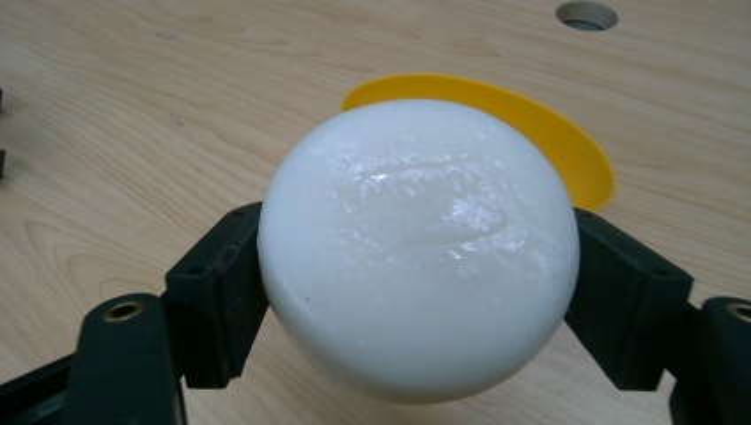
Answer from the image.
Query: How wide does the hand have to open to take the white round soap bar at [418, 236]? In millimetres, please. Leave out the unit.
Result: 62
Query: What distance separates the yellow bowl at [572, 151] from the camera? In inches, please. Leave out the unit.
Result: 6.7
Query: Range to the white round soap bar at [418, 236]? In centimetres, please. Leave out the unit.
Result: 7.1
